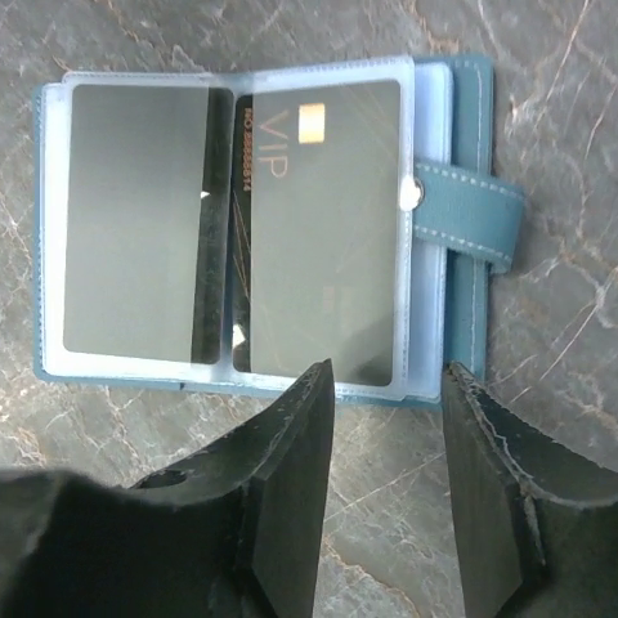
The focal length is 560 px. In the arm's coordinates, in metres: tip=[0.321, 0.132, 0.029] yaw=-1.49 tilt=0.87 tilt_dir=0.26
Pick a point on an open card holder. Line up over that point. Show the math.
Open card holder: pixel (470, 213)
Spot straight below the gripper: (394, 368)
Offset right in the picture ≈ 0.022 m
Offset up in the picture ≈ 0.043 m
Picture right, in the arm's axes = (cos(yaw), sin(yaw)) = (cos(-1.49), sin(-1.49)) = (0.081, -0.997)
Picture up, in the arm's axes = (-sin(yaw), cos(yaw)) = (0.997, 0.081)
Move = offset right × picture right + offset up × picture up = 0.022 × (0.081, -0.997) + 0.043 × (0.997, 0.081) = (0.045, -0.018) m
Target = tip + move = (0.321, 0.132) + (0.045, -0.018) = (0.366, 0.114) m
Distance to move = √(0.045² + (-0.018)²) = 0.048 m
Lined up already (within 0.02 m)? 0.048 ≥ 0.02, so no
